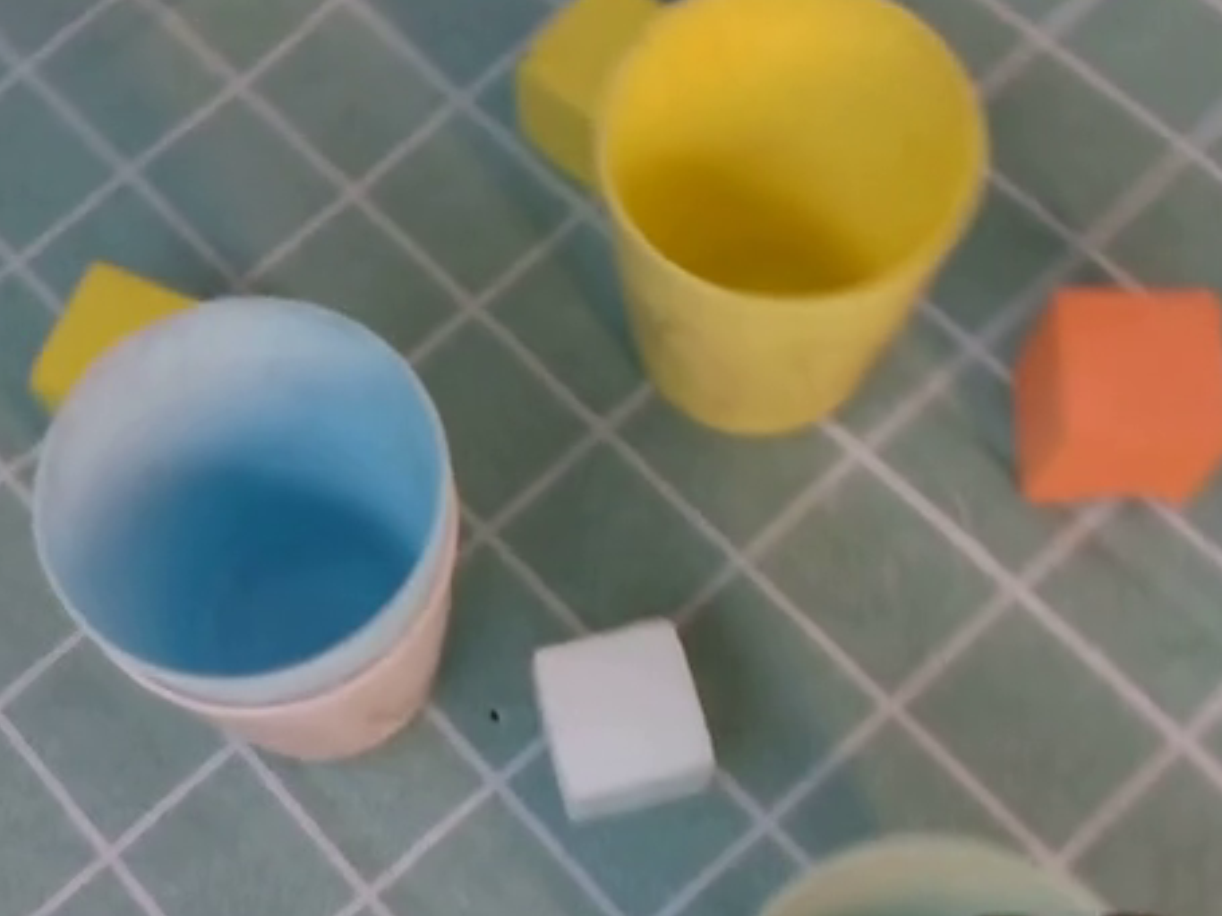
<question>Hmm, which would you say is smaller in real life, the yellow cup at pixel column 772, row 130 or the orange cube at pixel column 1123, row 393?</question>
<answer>the orange cube</answer>
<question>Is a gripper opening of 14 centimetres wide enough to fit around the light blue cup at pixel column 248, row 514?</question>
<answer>yes</answer>
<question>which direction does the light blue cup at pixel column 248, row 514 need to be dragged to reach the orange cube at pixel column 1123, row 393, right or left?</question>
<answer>right</answer>
